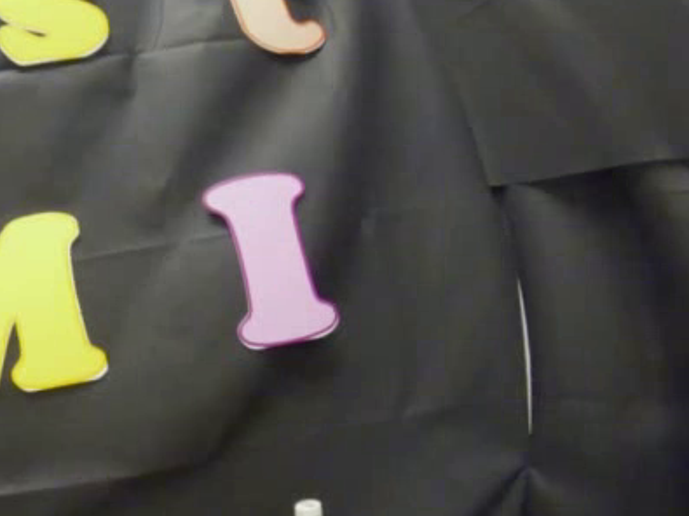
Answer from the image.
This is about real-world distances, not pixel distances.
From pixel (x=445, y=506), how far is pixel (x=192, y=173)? 31 inches
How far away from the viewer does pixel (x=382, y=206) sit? 40 inches
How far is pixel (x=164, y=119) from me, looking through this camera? 35 inches
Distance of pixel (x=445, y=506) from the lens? 37 inches
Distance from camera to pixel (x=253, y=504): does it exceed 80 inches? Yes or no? no
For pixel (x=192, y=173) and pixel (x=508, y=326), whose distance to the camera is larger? pixel (x=508, y=326)
